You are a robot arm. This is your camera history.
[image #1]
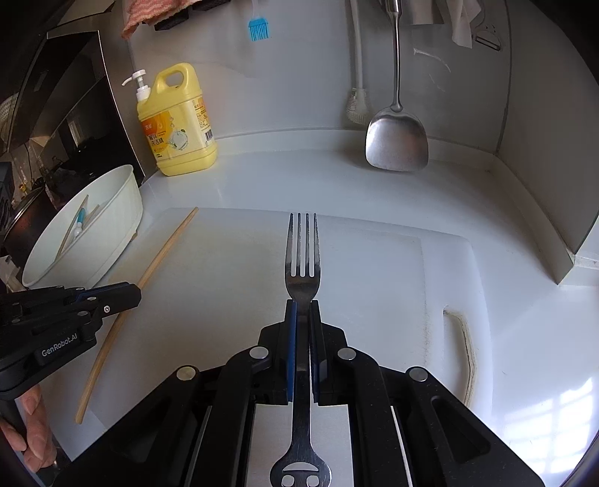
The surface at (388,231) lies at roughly 0.21 m from the camera.
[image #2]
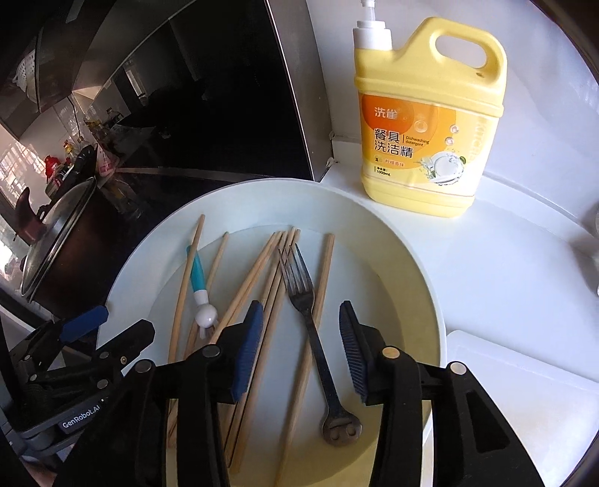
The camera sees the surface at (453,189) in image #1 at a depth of 0.27 m.
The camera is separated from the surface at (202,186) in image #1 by 0.34 m.
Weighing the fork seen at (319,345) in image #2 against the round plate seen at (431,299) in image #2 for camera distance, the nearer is the round plate.
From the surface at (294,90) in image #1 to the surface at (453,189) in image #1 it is 0.30 m.
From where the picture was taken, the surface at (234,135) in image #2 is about 0.28 m away.
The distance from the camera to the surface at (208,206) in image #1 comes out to 0.30 m.
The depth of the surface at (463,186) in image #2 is 0.18 m.
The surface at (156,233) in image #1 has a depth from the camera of 0.26 m.
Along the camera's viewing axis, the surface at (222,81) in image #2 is 0.20 m out.
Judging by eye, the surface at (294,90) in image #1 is 0.32 m from the camera.
